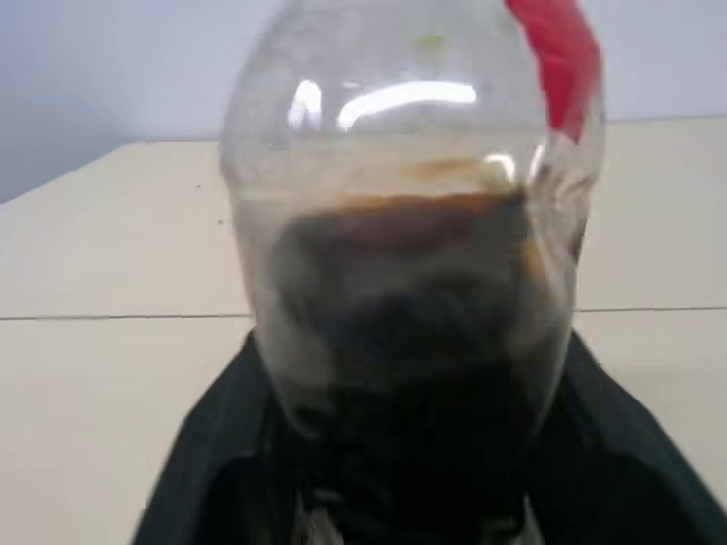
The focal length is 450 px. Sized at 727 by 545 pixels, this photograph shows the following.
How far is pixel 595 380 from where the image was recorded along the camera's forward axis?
6.8 cm

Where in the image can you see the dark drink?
[408,341]

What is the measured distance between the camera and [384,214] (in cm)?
8.8

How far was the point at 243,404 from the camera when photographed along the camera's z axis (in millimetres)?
64
